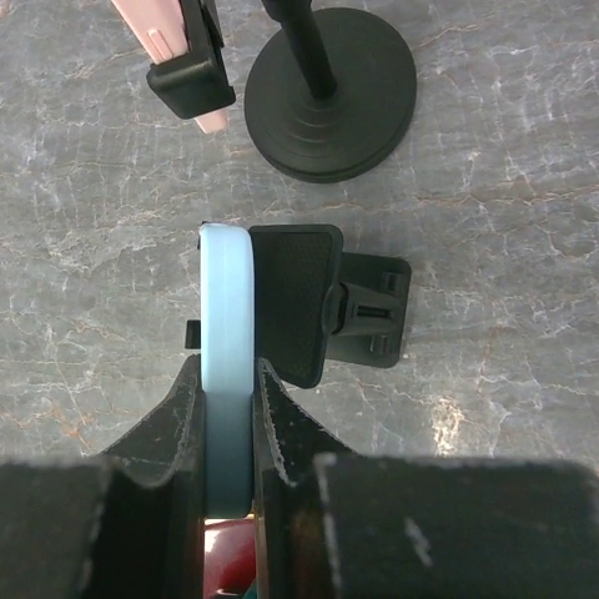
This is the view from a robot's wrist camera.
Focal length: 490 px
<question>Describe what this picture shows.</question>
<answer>A gripper with dark jaws is around a long light blue object above a grey marble-patterned surface, with a black holder, a round black stand base and a pink item in a black clamp nearby.</answer>
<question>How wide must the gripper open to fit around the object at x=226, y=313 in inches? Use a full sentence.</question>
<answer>Side to side, the width of the object at x=226, y=313 is about 0.5 in.</answer>
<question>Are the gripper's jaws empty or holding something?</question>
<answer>Holding something</answer>
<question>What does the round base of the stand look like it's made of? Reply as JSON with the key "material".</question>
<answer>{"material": "plastic or painted metal"}</answer>
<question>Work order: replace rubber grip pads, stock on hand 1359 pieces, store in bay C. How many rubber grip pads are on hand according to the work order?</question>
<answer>The work order lists 1359 pieces on hand.</answer>
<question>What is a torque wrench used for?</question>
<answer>A torque wrench is used to tighten a bolt or nut to a set amount of torque.</answer>
